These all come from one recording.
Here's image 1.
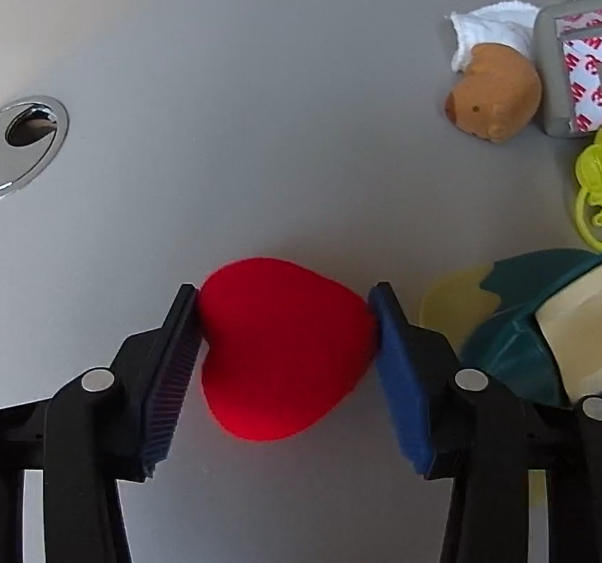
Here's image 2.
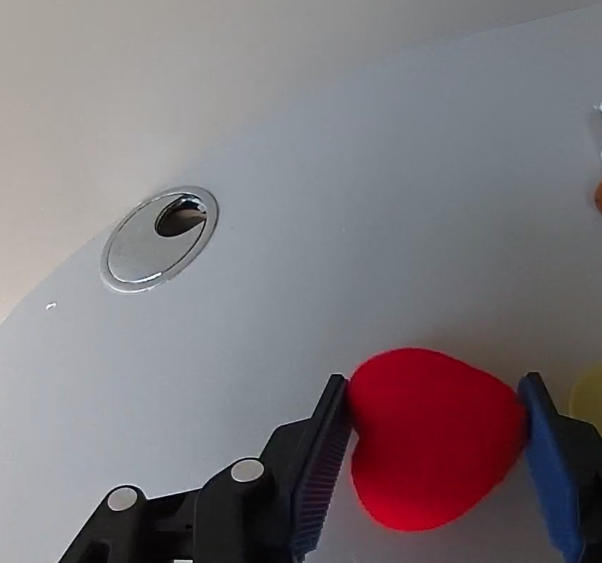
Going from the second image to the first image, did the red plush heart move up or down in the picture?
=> Up
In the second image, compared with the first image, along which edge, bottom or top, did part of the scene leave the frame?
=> Bottom
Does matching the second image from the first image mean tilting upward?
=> Yes
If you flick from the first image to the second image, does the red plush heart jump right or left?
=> Right
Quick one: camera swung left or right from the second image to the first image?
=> Right
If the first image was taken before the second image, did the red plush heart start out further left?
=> Yes
